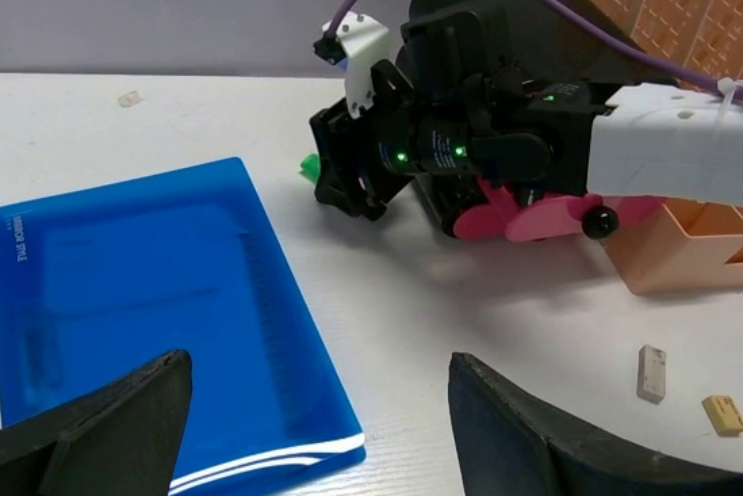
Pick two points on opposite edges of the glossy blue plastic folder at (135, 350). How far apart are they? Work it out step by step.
Real size: about 23.9 cm
Endpoints: (1, 395), (300, 295)
Size in pixels = sqrt((300 - 1)^2 + (395 - 295)^2) = 315 px
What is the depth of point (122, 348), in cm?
41.3
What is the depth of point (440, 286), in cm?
52.0
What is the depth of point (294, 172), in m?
0.58
